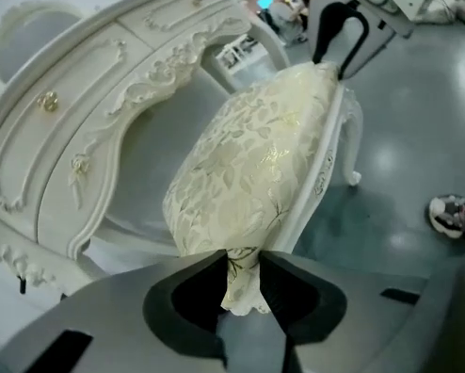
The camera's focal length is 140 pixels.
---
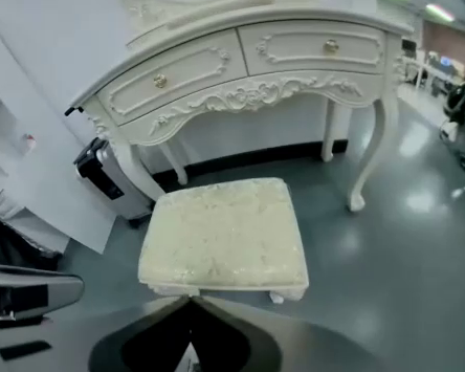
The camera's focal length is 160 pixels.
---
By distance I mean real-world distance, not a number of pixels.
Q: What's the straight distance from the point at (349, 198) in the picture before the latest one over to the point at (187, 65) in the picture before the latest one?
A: About 59.7 centimeters
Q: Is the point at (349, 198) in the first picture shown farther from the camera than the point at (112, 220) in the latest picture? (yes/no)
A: No
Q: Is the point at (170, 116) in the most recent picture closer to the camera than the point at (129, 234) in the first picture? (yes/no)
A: Yes
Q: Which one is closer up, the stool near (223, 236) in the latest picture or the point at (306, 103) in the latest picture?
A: The stool near (223, 236) in the latest picture
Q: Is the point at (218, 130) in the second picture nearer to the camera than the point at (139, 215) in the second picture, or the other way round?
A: The point at (139, 215) in the second picture
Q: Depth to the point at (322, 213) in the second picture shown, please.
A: About 77.4 centimeters
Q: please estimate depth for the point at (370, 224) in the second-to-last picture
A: About 31.8 centimeters
